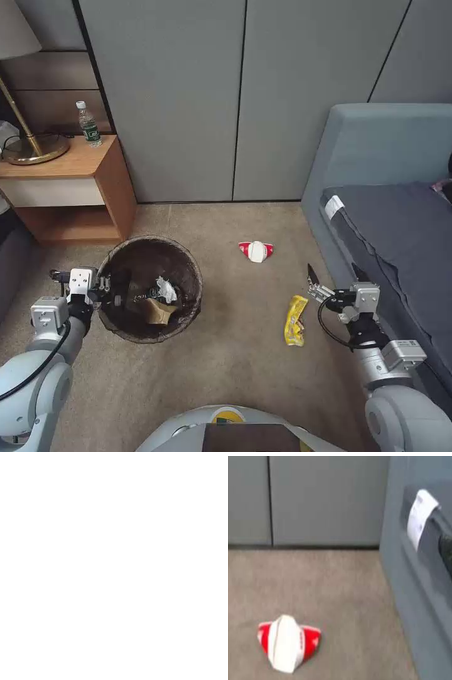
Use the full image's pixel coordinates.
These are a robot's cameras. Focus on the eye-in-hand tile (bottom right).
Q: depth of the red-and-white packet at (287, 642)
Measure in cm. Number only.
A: 62.9
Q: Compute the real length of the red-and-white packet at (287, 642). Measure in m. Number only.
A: 0.145
